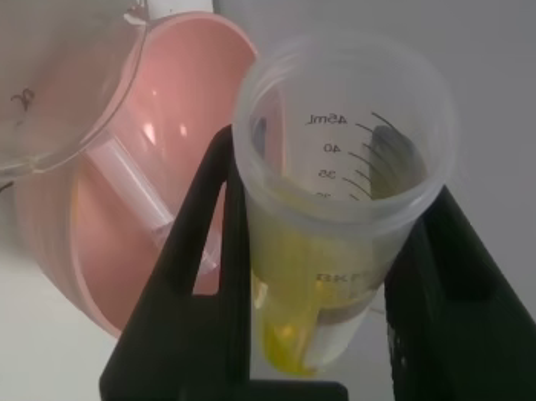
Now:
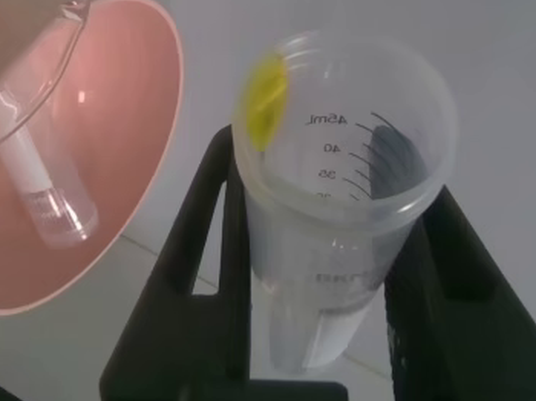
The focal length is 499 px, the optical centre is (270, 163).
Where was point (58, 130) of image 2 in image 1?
[169, 166]
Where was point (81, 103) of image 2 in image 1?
[185, 136]
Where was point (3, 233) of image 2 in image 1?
[138, 269]
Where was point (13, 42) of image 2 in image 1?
[103, 73]
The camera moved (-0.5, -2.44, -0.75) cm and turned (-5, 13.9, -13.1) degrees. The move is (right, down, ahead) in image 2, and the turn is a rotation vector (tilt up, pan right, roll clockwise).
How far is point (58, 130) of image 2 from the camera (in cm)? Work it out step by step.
In image 1: (169, 166)
Lens distortion: small
With the camera's turn undone = (169, 166) rotated by (5, -13.9, 13.1) degrees = (41, 81)
Shift in y = 81 - 130 = -49 px
Pixels from centre = 81 - 163 = -82 px
Depth = (focal length × move down - pixels from centre × move ahead) / shift = (499 × (-2.44) - (-82) × (-0.75)) / (-49) = (-1217.56 - 61.5) / (-49) = -1279.06 / (-49) = 26.1 cm
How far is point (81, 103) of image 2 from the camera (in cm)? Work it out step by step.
In image 1: (185, 136)
Lens distortion: small
With the camera's turn undone = (185, 136) rotated by (5, -13.9, 13.1) degrees = (66, 54)
Shift in y = 54 - 103 = -49 px
Pixels from centre = 54 - 163 = -109 px
Depth = (focal length × move down - pixels from centre × move ahead) / shift = (499 × (-2.44) - (-109) × (-0.75)) / (-49) = (-1217.56 - 81.75) / (-49) = -1299.31 / (-49) = 26.5 cm
